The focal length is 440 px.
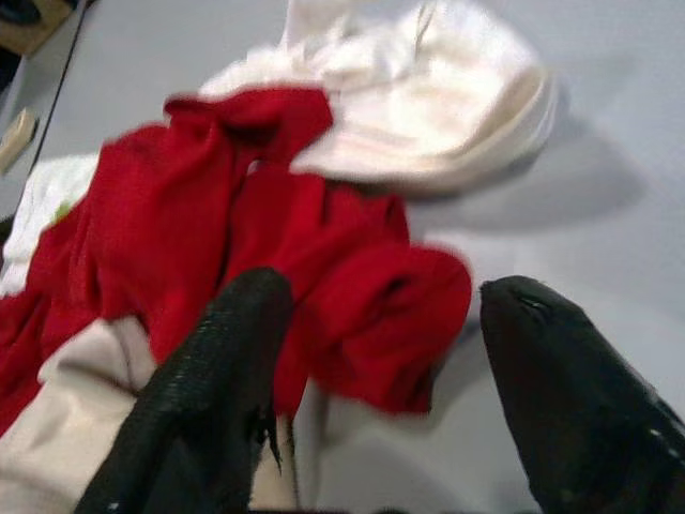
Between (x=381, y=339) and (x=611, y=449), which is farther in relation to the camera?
(x=381, y=339)

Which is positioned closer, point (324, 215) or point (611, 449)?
point (611, 449)

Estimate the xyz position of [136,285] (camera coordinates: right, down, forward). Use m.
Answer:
(-0.082, 0.010, 0.171)

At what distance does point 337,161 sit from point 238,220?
0.05m

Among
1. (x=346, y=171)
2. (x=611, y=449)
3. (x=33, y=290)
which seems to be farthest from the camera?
(x=33, y=290)

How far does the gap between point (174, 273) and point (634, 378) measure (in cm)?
14.7

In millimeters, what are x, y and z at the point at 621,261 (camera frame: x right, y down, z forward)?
(88, 1, 136)

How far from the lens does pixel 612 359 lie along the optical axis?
6.7cm

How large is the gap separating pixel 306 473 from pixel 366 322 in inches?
3.04

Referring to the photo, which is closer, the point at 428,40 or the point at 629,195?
the point at 629,195

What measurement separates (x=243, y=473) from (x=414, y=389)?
0.311 ft

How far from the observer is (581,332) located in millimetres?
71

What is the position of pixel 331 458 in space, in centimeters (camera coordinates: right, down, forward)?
(-0.5, 7.9, 17.3)

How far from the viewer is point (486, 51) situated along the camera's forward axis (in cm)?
17.7

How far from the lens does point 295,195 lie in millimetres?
176

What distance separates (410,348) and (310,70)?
0.508 feet

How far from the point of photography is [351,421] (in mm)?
172

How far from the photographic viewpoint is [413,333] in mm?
143

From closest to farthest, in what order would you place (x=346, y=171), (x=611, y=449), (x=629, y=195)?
(x=611, y=449)
(x=629, y=195)
(x=346, y=171)

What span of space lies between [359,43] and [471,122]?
0.09m

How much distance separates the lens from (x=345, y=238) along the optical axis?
15.5 centimetres

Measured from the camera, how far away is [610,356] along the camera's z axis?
0.07 m

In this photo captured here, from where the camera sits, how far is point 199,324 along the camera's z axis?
0.243 feet
